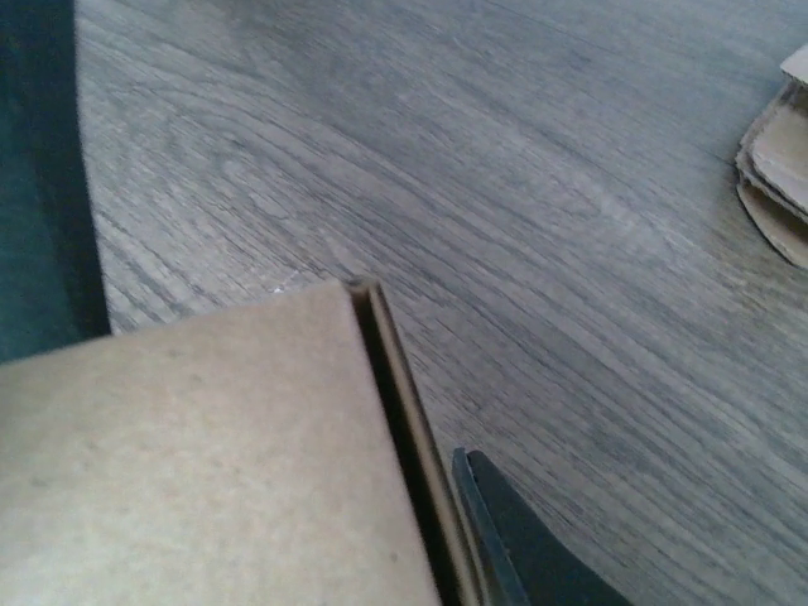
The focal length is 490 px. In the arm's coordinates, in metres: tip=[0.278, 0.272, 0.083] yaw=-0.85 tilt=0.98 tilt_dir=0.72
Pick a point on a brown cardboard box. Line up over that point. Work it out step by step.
Brown cardboard box: pixel (773, 157)
Where the gripper would land: (409, 526)
Gap right in the picture ~ 0.158 m
Gap up in the picture ~ 0.143 m
Picture right, in the arm's axes = (cos(yaw), sin(yaw)) = (cos(-0.85), sin(-0.85)) = (0.660, -0.751)
Picture up, in the arm's axes = (-sin(yaw), cos(yaw)) = (0.751, 0.660)
Move = gap right * picture right + gap up * picture up = 0.158 * (0.660, -0.751) + 0.143 * (0.751, 0.660) = (0.212, -0.024) m
New position = tip + move = (0.278, 0.272) + (0.212, -0.024) = (0.490, 0.248) m
Length of the move = sqrt(0.212**2 + (-0.024)**2) = 0.213 m
Lined up before moving (within 0.02 m)? 0.213 >= 0.02, so no
